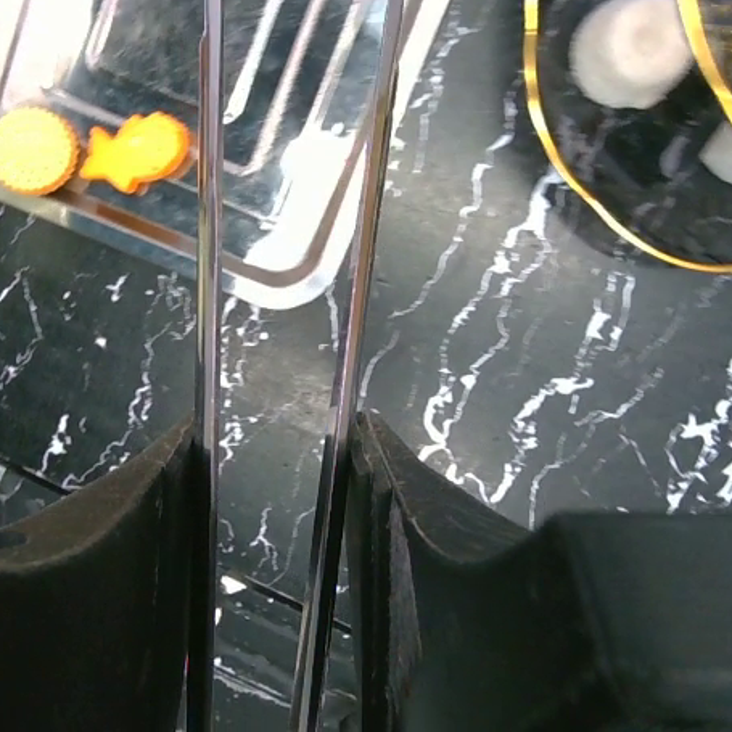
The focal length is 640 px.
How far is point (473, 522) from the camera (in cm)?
8.0
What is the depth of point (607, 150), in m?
0.34
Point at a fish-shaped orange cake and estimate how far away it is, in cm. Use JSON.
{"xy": [135, 148], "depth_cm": 34.1}
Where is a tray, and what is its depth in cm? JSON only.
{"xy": [39, 41], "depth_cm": 35.2}
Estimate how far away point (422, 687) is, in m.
0.07
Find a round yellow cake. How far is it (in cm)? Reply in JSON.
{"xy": [32, 147], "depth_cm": 34.5}
